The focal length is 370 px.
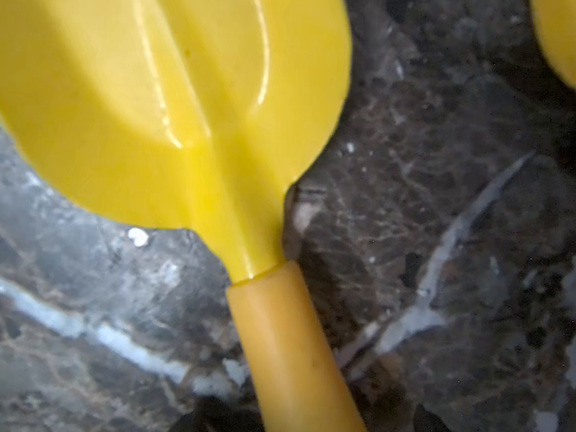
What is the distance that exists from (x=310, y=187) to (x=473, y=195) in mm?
41

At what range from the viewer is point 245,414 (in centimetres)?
9.8

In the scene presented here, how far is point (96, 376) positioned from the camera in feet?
0.314

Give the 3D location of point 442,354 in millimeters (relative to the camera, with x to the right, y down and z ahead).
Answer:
(41, 34, 98)

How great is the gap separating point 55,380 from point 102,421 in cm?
1.5

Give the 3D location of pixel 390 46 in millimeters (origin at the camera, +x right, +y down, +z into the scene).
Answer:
(24, -37, 87)

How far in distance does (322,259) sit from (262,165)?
0.088 feet

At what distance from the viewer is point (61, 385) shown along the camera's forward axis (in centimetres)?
9.6

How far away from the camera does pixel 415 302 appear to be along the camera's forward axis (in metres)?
0.095

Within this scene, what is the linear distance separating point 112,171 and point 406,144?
0.068 m

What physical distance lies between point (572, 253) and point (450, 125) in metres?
0.046

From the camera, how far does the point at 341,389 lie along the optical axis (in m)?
0.073

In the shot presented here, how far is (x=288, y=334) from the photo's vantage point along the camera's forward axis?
74 millimetres

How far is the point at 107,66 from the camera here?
8.2cm

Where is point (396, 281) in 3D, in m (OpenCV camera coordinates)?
(0.028, 0.016, 0.095)

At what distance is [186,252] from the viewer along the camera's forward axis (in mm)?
92

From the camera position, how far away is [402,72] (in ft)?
0.288
